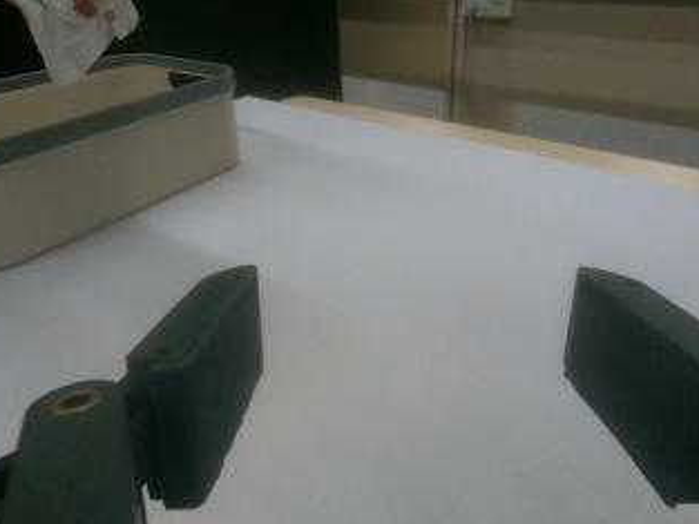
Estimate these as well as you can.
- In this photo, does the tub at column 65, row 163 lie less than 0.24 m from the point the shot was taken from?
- No
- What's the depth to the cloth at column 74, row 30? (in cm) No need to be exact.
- It's 29 cm away.
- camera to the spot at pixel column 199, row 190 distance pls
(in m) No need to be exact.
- The camera is 0.45 m from the spot at pixel column 199, row 190.
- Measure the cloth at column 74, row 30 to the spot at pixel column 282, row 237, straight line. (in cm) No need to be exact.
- About 18 cm apart.
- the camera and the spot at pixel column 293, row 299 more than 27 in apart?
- No
